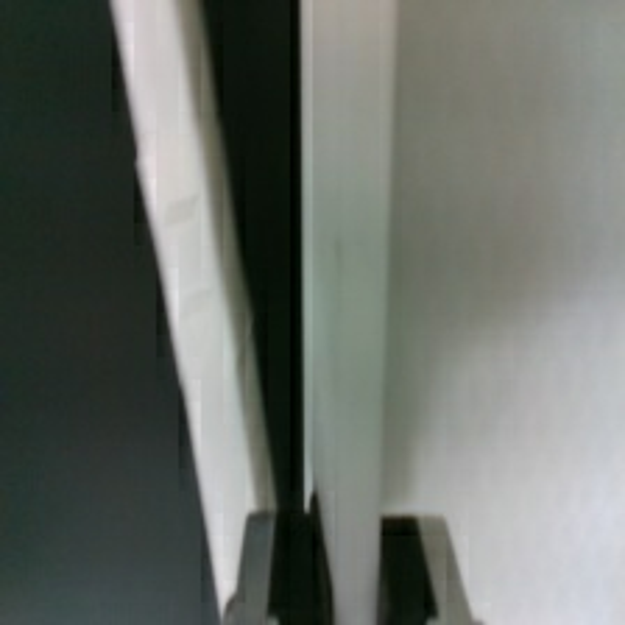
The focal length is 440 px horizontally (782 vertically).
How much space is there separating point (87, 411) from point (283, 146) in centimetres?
11.4

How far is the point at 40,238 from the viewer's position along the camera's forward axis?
19.2cm

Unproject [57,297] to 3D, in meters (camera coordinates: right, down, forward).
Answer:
(-0.115, -0.003, 0.195)

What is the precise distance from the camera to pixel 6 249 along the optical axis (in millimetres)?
194

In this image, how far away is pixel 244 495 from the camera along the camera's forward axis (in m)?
0.170

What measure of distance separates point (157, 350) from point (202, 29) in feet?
0.264

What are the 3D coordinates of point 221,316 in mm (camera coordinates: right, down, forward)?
(-35, 2, 161)

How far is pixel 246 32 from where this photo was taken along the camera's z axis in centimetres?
17.1

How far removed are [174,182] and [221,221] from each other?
0.018 meters

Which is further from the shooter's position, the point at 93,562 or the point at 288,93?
the point at 93,562

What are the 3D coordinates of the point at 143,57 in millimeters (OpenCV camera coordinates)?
(-59, -48, 150)

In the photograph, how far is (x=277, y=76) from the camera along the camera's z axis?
0.564 ft

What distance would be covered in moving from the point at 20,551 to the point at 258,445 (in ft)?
0.443

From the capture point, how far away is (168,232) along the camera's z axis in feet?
0.517

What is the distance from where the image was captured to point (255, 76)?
0.566ft

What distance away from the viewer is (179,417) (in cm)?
19.9

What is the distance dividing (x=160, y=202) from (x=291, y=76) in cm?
5.7

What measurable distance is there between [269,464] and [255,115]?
0.077m

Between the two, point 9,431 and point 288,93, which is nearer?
point 288,93

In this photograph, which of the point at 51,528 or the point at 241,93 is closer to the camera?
the point at 241,93

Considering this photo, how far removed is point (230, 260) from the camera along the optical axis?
0.163 meters
